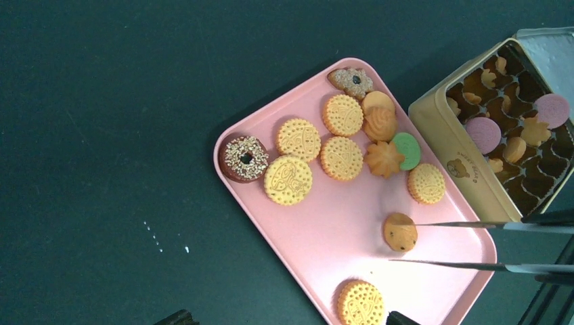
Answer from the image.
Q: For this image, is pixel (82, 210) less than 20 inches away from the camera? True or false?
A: True
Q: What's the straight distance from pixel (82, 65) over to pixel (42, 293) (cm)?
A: ~18.5 centimeters
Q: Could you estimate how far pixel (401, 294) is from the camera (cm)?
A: ~30.8 centimeters
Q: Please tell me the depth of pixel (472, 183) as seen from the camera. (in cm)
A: ~34.2 centimeters
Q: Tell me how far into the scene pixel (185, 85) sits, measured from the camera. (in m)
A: ~0.280 meters
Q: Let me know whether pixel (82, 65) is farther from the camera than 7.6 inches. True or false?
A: True
